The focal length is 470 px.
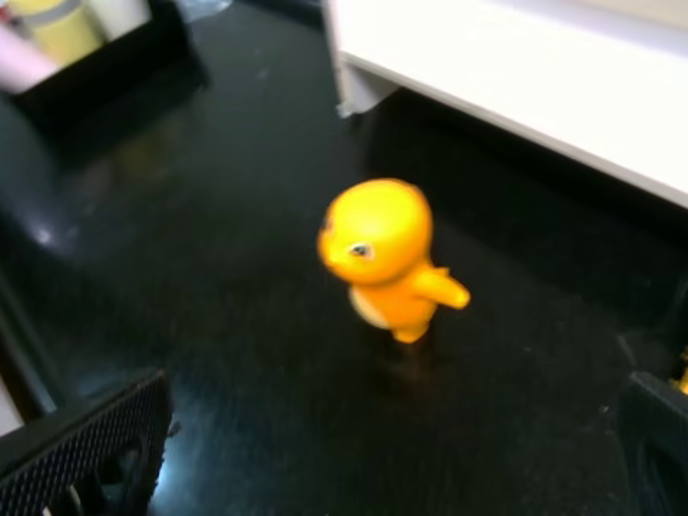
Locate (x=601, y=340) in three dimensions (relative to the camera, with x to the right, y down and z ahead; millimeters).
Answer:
(193, 62, 337)

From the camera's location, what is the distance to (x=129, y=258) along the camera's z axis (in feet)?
1.518

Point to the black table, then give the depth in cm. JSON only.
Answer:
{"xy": [205, 288], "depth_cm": 42.5}

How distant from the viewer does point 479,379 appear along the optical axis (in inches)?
13.19

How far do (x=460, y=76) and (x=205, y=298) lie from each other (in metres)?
0.302

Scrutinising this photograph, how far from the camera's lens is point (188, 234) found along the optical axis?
471 mm

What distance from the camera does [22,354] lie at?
0.408 m

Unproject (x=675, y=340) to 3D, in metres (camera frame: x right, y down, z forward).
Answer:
(0.244, 0.061, 0.327)

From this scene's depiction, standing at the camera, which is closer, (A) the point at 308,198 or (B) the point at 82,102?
(A) the point at 308,198

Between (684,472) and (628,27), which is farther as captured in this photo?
(628,27)

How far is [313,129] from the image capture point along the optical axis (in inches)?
21.54

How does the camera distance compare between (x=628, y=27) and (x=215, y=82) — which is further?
(x=215, y=82)

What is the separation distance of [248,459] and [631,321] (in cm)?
30.0

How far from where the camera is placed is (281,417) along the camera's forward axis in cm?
34.0

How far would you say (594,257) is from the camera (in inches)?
14.99

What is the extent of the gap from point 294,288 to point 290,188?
0.129m

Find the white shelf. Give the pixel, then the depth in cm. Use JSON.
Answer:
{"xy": [562, 86], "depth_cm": 37.9}

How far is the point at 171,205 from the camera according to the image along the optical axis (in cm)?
50.1

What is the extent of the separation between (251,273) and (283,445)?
0.160 m
